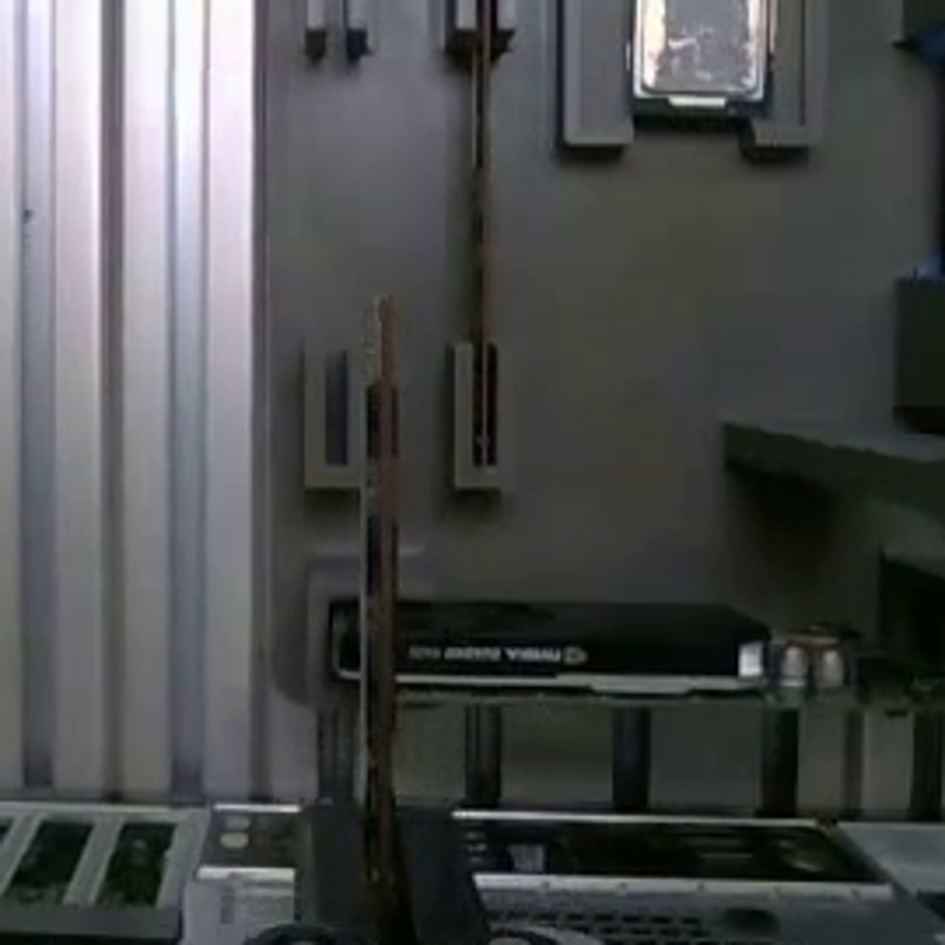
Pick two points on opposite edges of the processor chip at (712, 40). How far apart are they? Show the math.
Physical size: about 3.4 cm
Endpoints: (631, 40), (771, 40)
Apparent size = 771 - 631 = 140 px
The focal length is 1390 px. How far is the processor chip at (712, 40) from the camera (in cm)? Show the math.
Depth = focal length * physical size / apparent size = 1390 * 3.4 / 140 = 33.8 cm
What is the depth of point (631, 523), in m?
0.354
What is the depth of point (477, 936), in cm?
12.3
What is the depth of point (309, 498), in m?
0.355
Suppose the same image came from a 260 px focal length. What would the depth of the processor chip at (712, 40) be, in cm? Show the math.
Depth = focal length * physical size / apparent size = 260 * 3.4 / 140 = 6.3 cm
